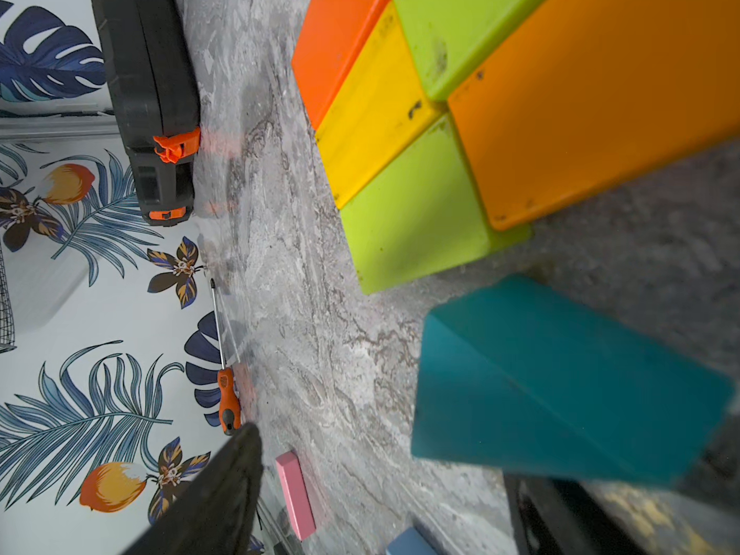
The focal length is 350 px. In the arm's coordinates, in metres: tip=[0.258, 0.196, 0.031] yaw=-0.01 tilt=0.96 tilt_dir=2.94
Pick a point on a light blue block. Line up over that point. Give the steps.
Light blue block: at (413, 544)
Where the gripper would land: (464, 396)
Error right in the picture ≈ -0.016 m
Error up in the picture ≈ -0.078 m
Picture right, in the arm's axes = (cos(yaw), sin(yaw)) = (cos(-0.01), sin(-0.01)) = (1.000, -0.010)
Picture up, in the arm's axes = (-sin(yaw), cos(yaw)) = (0.010, 1.000)
Move = error right · picture right + error up · picture up = -0.016 · (1.000, -0.010) + (-0.078) · (0.010, 1.000) = (-0.017, -0.078) m
New position = tip + move = (0.258, 0.196) + (-0.017, -0.078) = (0.241, 0.118) m
Length of the move = √((-0.017)² + (-0.078)²) = 0.080 m
Lined up to begin with (within 0.02 m)? 0.080 ≥ 0.02, so no
